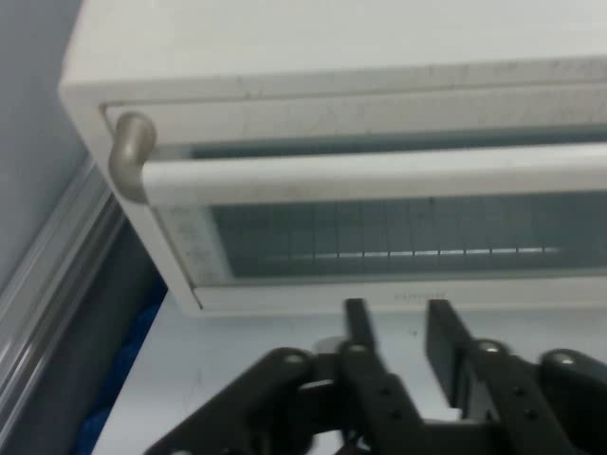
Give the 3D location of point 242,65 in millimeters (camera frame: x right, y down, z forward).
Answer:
(-32, -83, 297)

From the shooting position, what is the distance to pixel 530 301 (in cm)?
42.6

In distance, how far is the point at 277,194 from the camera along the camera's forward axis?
29.6 cm

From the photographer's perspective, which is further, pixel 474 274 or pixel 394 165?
pixel 474 274

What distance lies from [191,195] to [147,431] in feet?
0.960

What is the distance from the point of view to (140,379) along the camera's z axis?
1.734 feet

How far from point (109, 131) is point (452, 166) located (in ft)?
0.607

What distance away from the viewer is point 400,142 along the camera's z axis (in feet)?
1.069

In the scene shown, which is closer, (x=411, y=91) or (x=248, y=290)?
(x=411, y=91)

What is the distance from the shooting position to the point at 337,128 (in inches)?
12.55

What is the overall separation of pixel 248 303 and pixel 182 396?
0.417 ft

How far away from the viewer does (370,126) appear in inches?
12.50

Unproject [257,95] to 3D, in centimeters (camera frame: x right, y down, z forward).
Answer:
(-2.5, -6.9, 30.3)

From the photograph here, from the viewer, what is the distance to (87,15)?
1.071 ft

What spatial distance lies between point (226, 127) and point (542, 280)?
0.247 metres

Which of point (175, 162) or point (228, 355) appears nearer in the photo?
point (175, 162)

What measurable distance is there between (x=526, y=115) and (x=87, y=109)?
23.5cm

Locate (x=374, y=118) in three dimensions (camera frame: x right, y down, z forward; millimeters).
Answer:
(38, -59, 314)

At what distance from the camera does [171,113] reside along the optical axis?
312 millimetres

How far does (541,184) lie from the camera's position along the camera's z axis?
0.944 feet

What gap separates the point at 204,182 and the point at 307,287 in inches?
6.75
